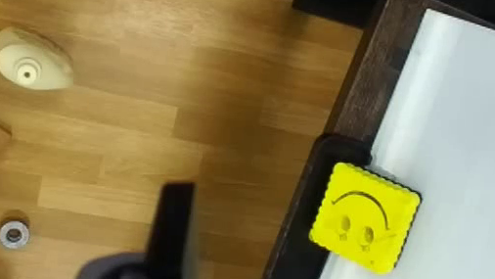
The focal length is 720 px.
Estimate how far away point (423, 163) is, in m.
0.422
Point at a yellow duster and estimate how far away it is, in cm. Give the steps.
Location: (364, 217)
Endpoints: (322, 199), (406, 237)
Size in the image = √((406 - 322)² + (237 - 199)²) = 92 px
Actual size ≈ 5.3 cm
Depth = focal length × actual size / size in the image = 720 × 5.3 / 92 = 41.5 cm
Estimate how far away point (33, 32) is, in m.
0.564
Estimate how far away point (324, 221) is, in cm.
42.5
